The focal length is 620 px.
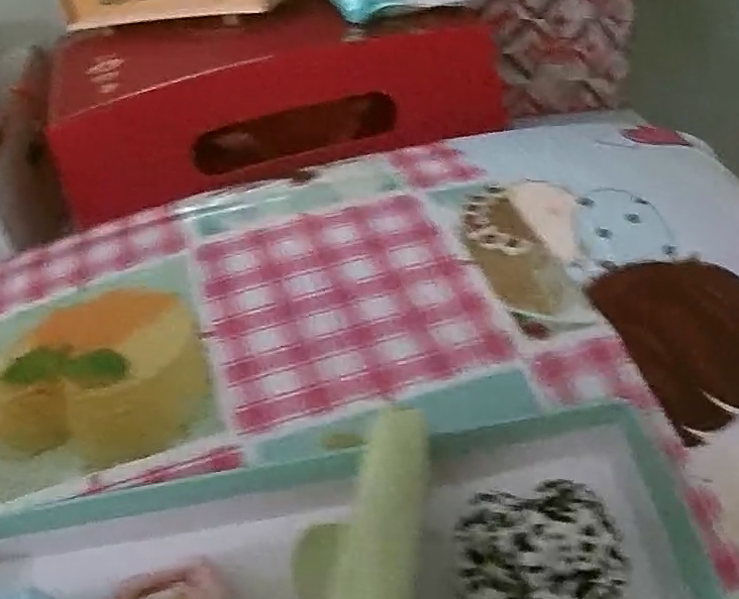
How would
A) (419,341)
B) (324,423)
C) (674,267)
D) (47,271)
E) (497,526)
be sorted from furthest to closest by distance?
1. (47,271)
2. (674,267)
3. (419,341)
4. (324,423)
5. (497,526)

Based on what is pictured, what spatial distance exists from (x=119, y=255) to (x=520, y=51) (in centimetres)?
38.9

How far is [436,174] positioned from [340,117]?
115mm

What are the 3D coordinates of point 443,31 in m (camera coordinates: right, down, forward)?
(0.060, -0.201, 0.431)

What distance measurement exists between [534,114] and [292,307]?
1.274 feet

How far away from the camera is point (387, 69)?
428mm

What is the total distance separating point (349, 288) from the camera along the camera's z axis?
285mm

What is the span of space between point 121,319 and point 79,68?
0.28 m

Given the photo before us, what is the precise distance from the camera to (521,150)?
0.37 m

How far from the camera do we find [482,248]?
0.993ft

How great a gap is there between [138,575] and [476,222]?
0.23 meters

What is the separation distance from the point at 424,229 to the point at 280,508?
16.5 cm

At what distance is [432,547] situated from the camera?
0.19 metres

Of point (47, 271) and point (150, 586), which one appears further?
point (47, 271)

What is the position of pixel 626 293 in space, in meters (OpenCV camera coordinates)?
(0.121, -0.007, 0.277)

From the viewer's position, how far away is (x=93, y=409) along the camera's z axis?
24.3 centimetres

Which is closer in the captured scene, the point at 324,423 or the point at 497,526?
the point at 497,526

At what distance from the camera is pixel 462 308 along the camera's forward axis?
275 millimetres

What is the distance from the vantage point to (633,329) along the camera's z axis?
26.3 centimetres

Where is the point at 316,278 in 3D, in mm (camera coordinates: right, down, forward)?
(-24, -10, 291)

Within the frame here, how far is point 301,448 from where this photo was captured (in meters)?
0.23

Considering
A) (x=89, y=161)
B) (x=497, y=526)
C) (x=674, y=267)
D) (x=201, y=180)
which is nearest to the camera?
(x=497, y=526)

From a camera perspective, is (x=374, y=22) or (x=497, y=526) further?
(x=374, y=22)
